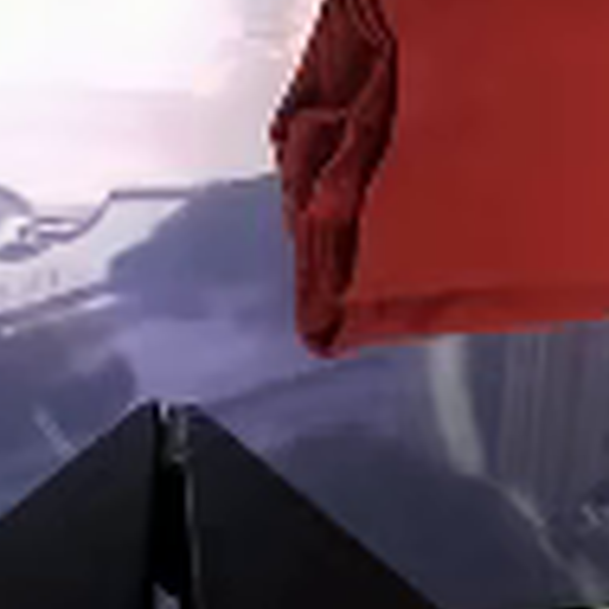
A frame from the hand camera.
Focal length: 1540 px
(1) Give the depth of point (535, 60) relative to the camera.
Solution: ~0.455m
(2) What is the distance between the camera and point (509, 208)?
Solution: ~0.475m
(3) Tell me by how much point (586, 516) is farther from the camera than point (80, 3).
Solution: ~0.158m
(4) Depth to point (105, 80), please.
Solution: ~0.460m
